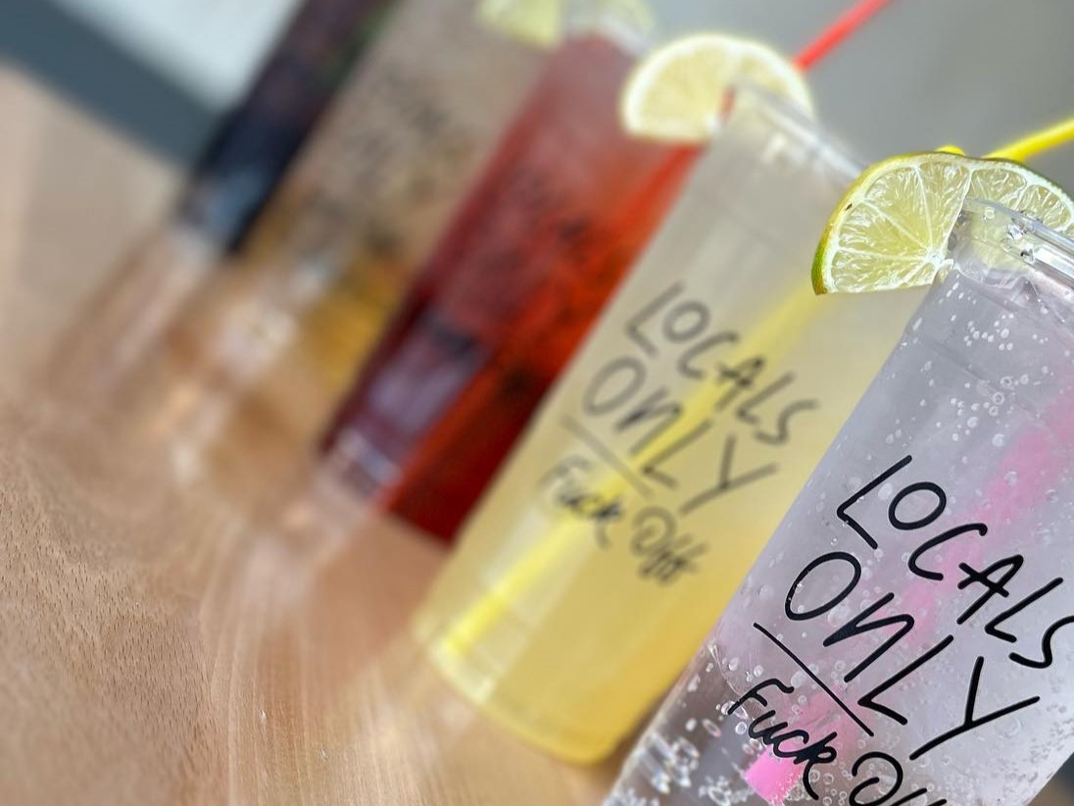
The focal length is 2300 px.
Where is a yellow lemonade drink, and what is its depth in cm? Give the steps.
Pixel: (664, 450)
Edges: (512, 727), (829, 139)
Size in the image = √((829 - 512)² + (727 - 139)²) = 668 px
True size ≈ 16.0 cm
Depth = focal length × true size / size in the image = 2300 × 16.0 / 668 = 55.1 cm
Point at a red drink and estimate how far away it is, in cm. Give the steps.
Pixel: (506, 293)
Edges: (387, 505), (632, 60)
Size in the image = √((632 - 387)² + (505 - 60)²) = 508 px
True size ≈ 15.2 cm
Depth = focal length × true size / size in the image = 2300 × 15.2 / 508 = 68.8 cm
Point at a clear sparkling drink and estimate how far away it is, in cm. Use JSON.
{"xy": [933, 631], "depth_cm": 43.7}
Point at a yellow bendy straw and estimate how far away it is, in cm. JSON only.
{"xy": [763, 341], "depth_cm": 53.1}
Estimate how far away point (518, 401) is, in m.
0.685
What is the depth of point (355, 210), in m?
0.791
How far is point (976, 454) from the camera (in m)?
0.436
